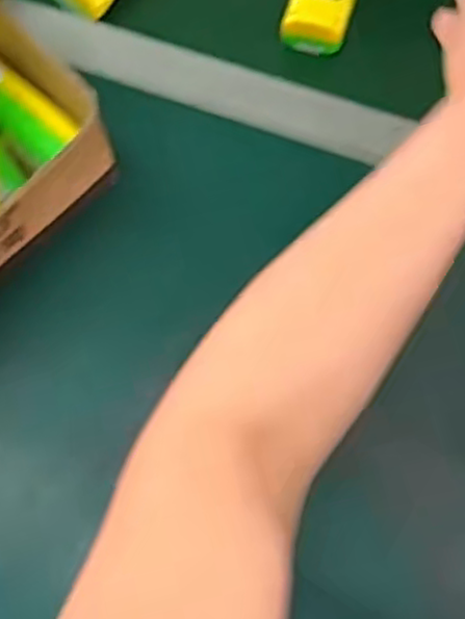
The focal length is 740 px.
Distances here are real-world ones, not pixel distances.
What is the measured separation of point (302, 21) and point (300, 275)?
10.90 inches

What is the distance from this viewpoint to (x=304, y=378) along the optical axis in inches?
11.97

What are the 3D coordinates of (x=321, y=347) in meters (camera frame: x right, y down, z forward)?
(0.036, 0.015, 0.311)

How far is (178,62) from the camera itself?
51.8 cm

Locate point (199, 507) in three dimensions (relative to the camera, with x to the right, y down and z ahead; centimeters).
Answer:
(-1.2, 6.5, 24.8)

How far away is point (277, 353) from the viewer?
0.981 ft

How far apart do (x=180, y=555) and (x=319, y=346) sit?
4.38 inches

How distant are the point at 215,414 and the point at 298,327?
0.06 m

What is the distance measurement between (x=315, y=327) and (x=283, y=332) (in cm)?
1.6

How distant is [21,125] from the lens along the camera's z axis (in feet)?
1.47

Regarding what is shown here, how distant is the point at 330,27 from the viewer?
0.52m

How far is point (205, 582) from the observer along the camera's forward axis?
0.23 meters

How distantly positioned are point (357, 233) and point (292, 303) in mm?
47

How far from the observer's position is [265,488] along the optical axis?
28.4 centimetres

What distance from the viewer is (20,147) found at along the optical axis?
0.46m

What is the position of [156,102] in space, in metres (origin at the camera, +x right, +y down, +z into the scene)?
(-0.052, -0.139, 0.486)

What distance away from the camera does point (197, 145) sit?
0.49 meters
